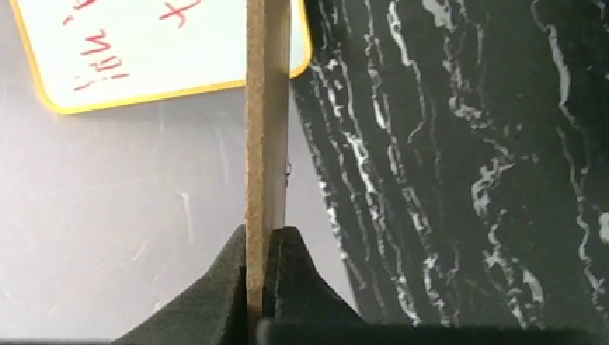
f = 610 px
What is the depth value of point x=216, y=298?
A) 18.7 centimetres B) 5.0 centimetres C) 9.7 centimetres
C
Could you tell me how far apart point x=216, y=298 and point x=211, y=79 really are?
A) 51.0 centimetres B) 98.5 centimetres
A
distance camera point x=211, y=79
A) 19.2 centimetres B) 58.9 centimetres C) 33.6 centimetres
B
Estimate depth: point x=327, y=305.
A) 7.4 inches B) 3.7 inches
B
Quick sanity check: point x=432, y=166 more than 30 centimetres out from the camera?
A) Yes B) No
A
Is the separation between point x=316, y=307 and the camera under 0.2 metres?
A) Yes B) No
A
